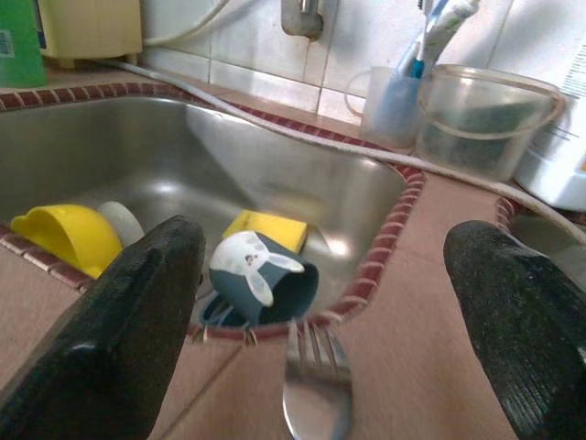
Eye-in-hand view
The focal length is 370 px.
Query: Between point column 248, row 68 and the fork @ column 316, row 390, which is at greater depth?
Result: Point column 248, row 68 sits farther back.
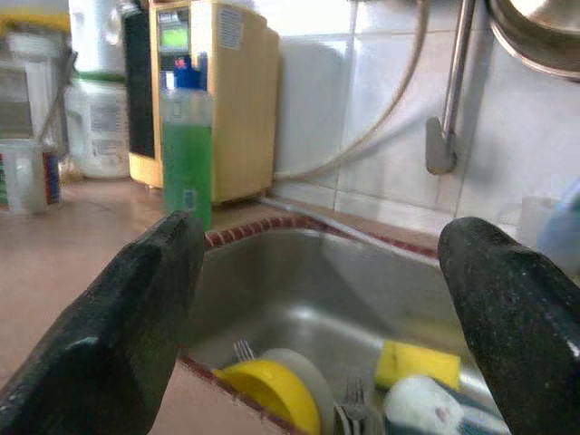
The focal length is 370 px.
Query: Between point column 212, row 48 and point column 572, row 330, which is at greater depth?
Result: Point column 212, row 48 sits farther back.
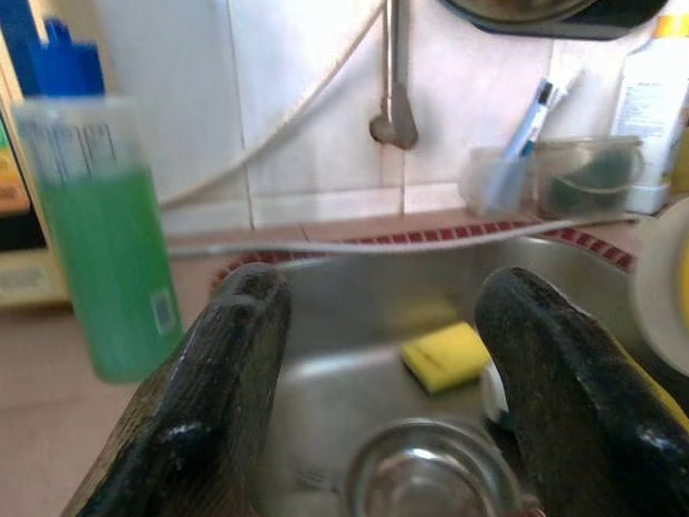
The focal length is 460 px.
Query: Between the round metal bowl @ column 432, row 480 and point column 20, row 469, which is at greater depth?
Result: The round metal bowl @ column 432, row 480 sits farther back.
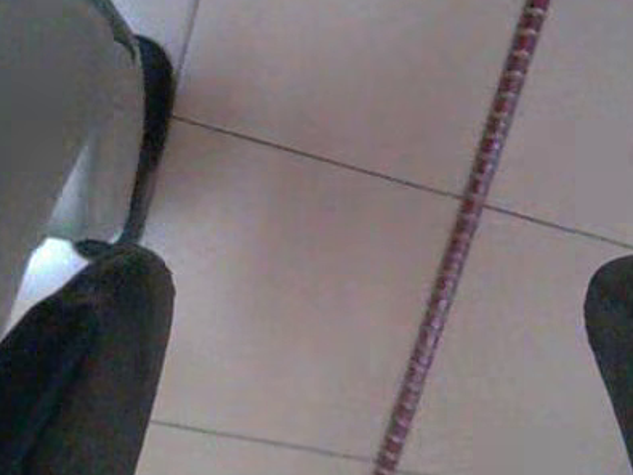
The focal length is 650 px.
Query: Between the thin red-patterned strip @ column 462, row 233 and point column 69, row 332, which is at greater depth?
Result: The thin red-patterned strip @ column 462, row 233 sits farther back.
